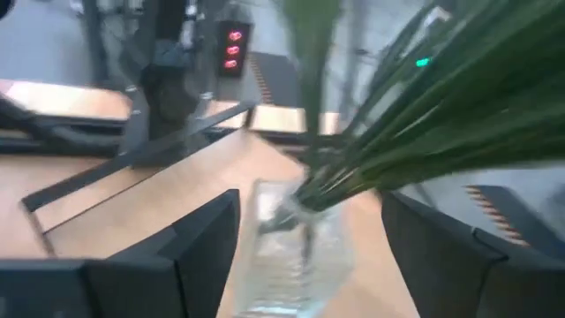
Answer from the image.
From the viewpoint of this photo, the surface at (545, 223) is 192cm away.
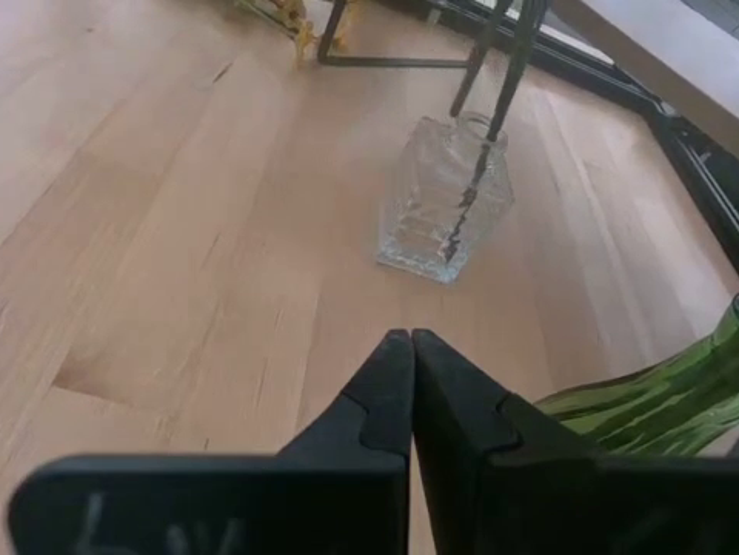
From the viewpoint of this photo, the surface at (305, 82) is 38cm away.
